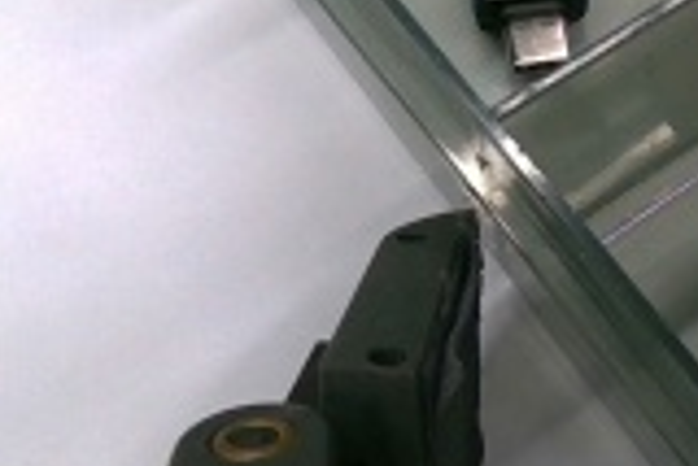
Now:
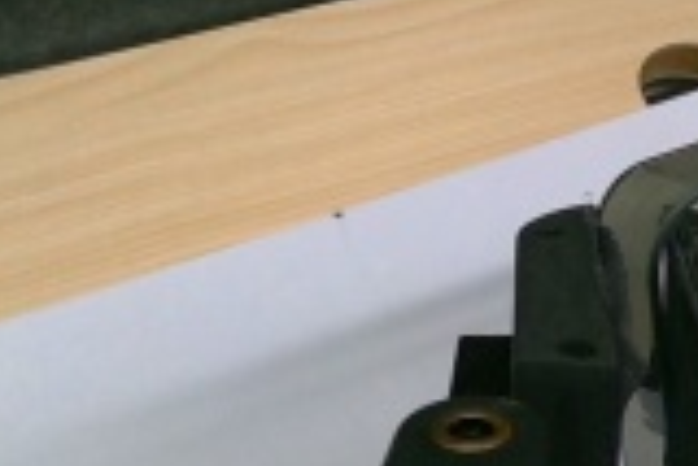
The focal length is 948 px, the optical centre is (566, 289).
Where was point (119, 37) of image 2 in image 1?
out of view
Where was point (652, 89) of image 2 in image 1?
out of view
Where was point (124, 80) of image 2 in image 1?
out of view
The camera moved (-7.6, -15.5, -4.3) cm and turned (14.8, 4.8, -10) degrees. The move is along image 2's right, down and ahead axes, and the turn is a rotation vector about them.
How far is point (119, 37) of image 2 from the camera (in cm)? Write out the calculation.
Match in image 1: out of view, so can't triangulate
Depth by eye: about 112.1 cm
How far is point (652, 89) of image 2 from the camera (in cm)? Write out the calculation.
Match in image 1: out of view, so can't triangulate
Depth by eye: about 34.2 cm
